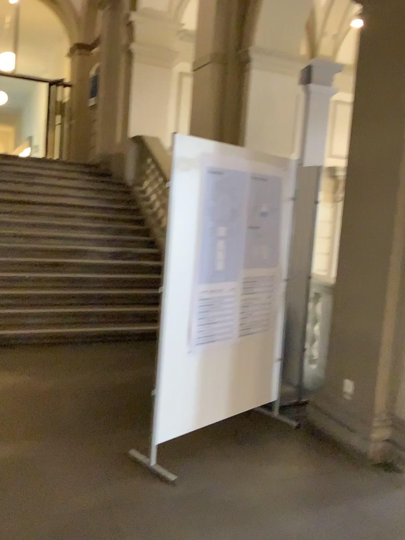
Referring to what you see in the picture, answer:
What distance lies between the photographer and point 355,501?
2934 mm

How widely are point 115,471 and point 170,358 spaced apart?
2.28ft

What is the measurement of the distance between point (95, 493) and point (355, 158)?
266 cm

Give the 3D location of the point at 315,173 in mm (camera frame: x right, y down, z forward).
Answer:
(897, -767, 4189)

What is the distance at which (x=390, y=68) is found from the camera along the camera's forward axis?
3.36 m

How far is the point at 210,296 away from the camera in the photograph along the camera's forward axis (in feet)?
10.9

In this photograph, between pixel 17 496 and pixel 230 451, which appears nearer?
pixel 17 496

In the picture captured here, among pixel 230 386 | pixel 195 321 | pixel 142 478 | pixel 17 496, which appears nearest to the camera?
pixel 17 496

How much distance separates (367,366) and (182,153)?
1.83 m

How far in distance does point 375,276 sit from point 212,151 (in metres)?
1.34

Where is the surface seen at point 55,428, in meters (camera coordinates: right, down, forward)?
(-0.97, 1.05, 3.58)

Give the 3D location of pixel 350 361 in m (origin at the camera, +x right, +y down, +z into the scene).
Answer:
(1.01, 0.62, 3.63)

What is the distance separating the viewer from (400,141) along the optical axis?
3262 millimetres

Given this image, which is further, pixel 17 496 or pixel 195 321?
pixel 195 321

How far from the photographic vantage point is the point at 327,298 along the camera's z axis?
440 cm

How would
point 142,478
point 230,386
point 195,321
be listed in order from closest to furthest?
point 142,478
point 195,321
point 230,386

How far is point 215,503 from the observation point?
2813mm

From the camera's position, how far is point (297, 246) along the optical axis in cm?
417

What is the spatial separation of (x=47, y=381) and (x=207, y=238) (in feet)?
6.81

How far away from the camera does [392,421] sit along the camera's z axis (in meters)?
3.40

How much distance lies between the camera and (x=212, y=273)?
3.32m

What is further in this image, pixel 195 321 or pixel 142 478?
pixel 195 321

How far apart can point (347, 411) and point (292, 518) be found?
108 cm
